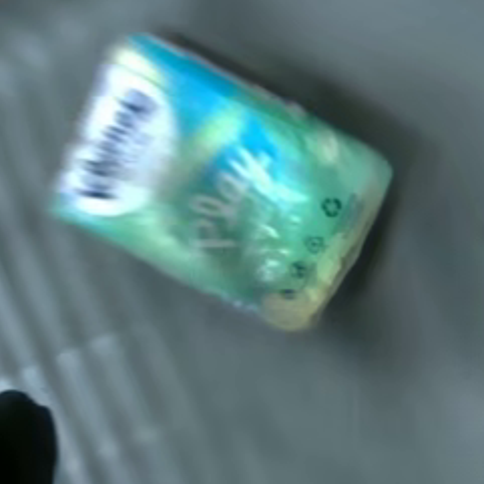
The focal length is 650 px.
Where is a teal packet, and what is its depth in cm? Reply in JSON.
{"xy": [211, 179], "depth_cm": 15.5}
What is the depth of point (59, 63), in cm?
18.9
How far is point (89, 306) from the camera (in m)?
0.193
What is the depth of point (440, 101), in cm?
17.9
